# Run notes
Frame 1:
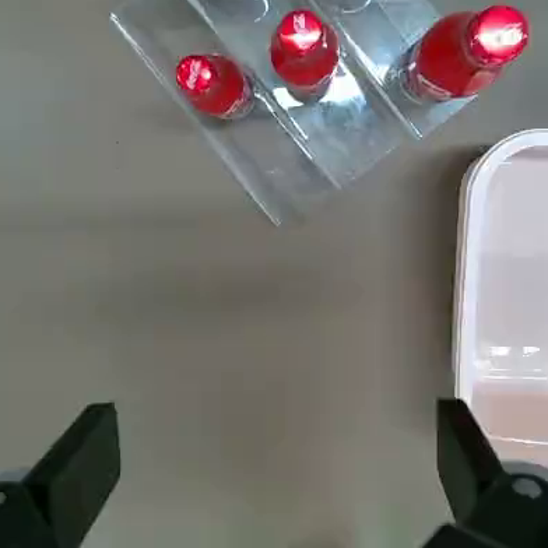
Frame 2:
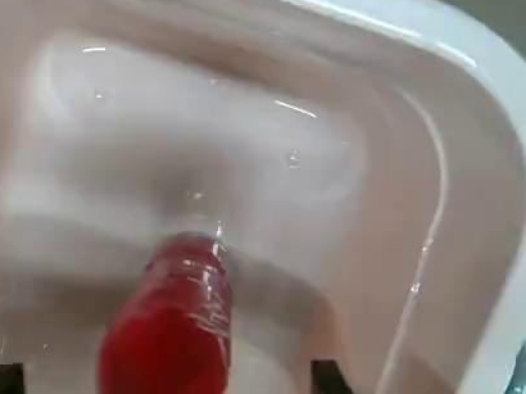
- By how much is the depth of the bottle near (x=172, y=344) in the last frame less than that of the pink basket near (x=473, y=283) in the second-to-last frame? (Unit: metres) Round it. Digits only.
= 0.31
